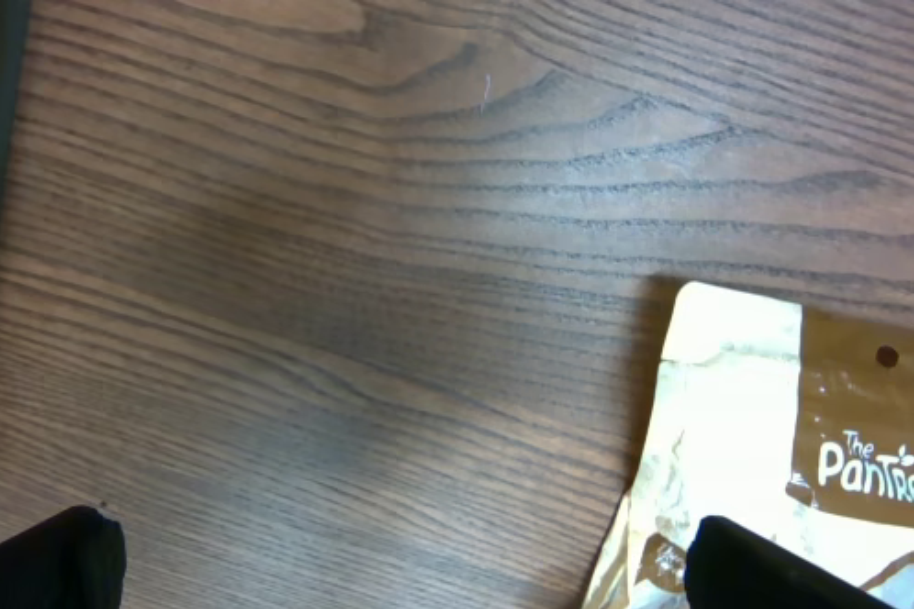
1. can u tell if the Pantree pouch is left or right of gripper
Right.
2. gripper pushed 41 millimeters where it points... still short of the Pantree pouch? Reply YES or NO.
YES.
